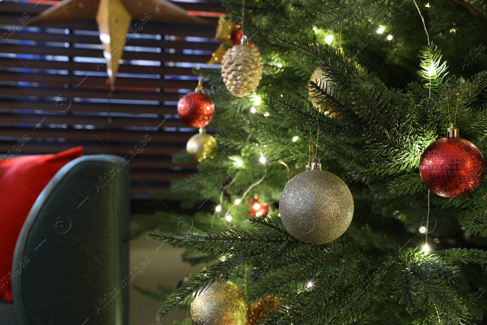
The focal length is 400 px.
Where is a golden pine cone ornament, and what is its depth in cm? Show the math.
Position in the image: (241, 69)
Edges: (239, 97), (244, 44)
Apparent size = √((244 - 239)² + (97 - 44)²) = 53 px
Physical size ≈ 8.0 cm
Depth = focal length · physical size / apparent size = 400 · 8.0 / 53 = 60.4 cm
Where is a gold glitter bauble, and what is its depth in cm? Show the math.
Position in the image: (316, 207)
Edges: (284, 188), (349, 224)
Apparent size = √((349 - 284)² + (224 - 188)²) = 74 px
Physical size ≈ 7.7 cm
Depth = focal length · physical size / apparent size = 400 · 7.7 / 74 = 41.6 cm
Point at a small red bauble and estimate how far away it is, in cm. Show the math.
Position in the image: (451, 165)
Edges: (439, 195), (462, 139)
Apparent size = √((462 - 439)² + (195 - 139)²) = 61 px
Physical size ≈ 6.1 cm
Depth = focal length · physical size / apparent size = 400 · 6.1 / 61 = 40.0 cm
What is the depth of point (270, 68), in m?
0.698
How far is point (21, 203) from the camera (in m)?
0.822
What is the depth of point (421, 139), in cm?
44.2
